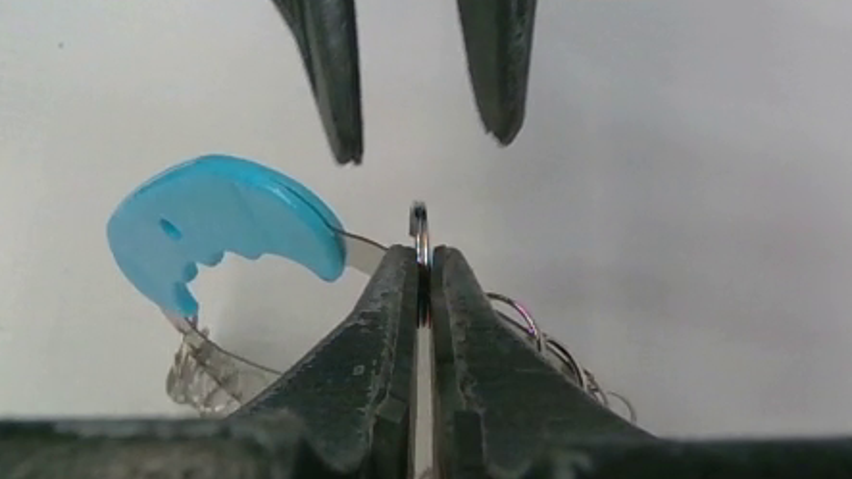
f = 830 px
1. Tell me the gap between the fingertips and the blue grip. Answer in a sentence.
Distance is 4.0 centimeters.
